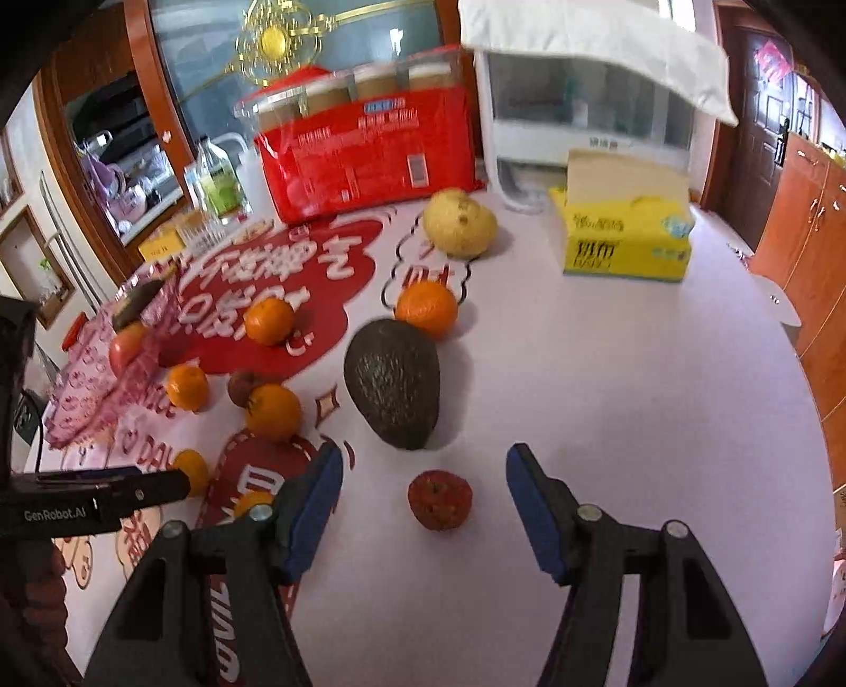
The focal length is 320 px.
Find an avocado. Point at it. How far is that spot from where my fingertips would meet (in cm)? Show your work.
Where the fingertips would meet: at (427, 453), depth ≈ 12.9 cm
Avocado: at (392, 368), depth ≈ 16.8 cm
Forward = object depth - fingertip depth = 16.8 - 12.9 = 3.9 cm
Right of the fingertips ≈ -1.8 cm
Down from the fingertips ≈ -3.4 cm
Total distance = √(forward² + right² + down²) = √(3.9² + (-1.8)² + (-3.4)²) = 5.5 cm
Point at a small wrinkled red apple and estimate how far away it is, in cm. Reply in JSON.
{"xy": [439, 494], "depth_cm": 14.4}
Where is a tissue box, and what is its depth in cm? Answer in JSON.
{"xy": [638, 237], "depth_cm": 21.5}
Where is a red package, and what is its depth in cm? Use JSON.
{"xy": [403, 144], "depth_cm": 33.1}
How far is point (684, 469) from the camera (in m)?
0.146
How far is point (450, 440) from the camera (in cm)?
18.9
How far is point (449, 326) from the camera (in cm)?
22.2
